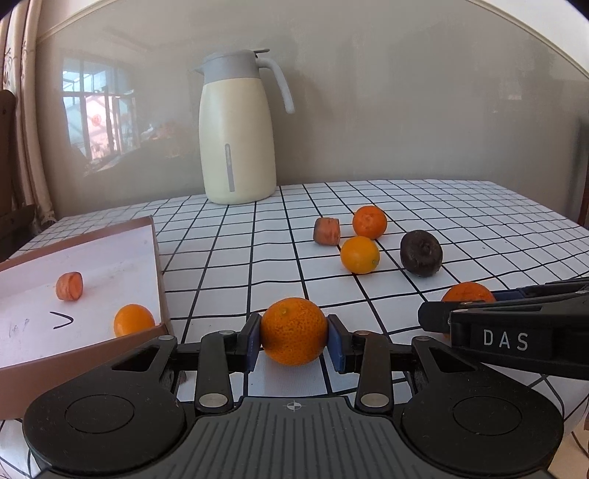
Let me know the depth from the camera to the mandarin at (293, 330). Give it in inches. 5.0 in.
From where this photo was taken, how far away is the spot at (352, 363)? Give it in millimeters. 99 mm.
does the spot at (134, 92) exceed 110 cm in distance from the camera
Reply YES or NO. NO.
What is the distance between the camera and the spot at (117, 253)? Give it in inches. 10.9 in.
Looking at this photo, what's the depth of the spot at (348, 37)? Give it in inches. 17.7 in.
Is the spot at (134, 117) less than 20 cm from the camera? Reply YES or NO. NO.
